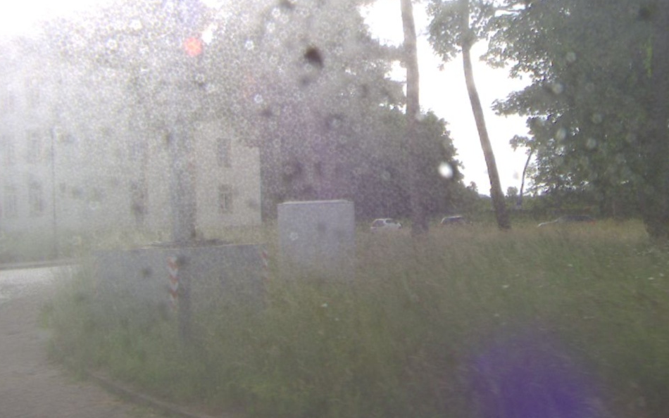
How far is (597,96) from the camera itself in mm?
18064

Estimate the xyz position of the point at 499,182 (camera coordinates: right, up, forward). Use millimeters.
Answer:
(7761, 1178, 31972)

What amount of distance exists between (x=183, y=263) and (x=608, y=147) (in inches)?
619

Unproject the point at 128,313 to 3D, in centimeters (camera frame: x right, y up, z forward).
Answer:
(-215, -106, 744)

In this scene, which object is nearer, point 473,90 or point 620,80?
point 620,80

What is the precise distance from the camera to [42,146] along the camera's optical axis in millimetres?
48458

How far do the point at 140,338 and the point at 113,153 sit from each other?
42917 mm

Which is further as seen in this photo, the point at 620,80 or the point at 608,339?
the point at 620,80

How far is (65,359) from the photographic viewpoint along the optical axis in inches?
289

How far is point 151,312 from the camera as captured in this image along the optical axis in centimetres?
723

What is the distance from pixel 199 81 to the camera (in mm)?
8069

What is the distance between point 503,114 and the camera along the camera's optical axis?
18254 mm

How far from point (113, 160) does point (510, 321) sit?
46.0m

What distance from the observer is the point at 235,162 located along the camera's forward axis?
5699 cm

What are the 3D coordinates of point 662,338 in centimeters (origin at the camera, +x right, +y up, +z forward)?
(175, -67, 354)

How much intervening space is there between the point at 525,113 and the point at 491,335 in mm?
14726

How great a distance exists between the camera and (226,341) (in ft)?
19.1

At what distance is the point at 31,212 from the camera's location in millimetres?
49439

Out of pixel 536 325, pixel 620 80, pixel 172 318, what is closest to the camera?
pixel 536 325

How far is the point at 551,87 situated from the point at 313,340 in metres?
14.0

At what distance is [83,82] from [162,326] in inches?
1691

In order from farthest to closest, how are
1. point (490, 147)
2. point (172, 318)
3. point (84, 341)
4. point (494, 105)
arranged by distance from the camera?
point (490, 147)
point (494, 105)
point (84, 341)
point (172, 318)
